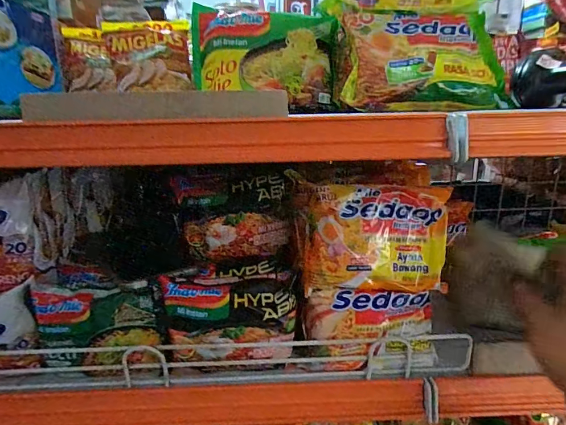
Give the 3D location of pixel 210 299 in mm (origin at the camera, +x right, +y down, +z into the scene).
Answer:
(-67, 80, 341)

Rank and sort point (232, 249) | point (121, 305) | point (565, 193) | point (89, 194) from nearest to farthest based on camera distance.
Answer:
point (121, 305), point (232, 249), point (89, 194), point (565, 193)

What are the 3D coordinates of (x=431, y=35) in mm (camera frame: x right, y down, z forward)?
(133, -159, 333)

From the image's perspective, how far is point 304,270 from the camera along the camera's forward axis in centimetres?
35.9

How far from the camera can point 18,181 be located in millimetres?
326

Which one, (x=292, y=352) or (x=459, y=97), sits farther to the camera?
(x=292, y=352)

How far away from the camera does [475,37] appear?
0.349 m

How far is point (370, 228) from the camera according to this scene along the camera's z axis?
1.157 feet

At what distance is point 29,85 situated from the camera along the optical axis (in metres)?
0.378

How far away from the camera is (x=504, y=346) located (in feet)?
1.172

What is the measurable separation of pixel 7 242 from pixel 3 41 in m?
0.184

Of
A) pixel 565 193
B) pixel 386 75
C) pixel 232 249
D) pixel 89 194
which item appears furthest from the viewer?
pixel 565 193

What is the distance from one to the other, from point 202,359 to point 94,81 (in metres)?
0.344

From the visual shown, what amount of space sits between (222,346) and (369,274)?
15.5 centimetres

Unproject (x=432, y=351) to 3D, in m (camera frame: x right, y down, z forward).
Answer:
(0.149, 0.139, 0.371)

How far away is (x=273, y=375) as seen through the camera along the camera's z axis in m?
0.374

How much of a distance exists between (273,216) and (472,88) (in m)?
0.223

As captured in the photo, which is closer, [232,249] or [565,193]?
[232,249]

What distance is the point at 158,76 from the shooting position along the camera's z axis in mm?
382

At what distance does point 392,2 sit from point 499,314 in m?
0.302

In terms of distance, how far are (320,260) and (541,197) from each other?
2.043 ft

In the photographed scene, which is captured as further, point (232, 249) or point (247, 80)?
point (232, 249)

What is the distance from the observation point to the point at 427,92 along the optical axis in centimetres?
31.4
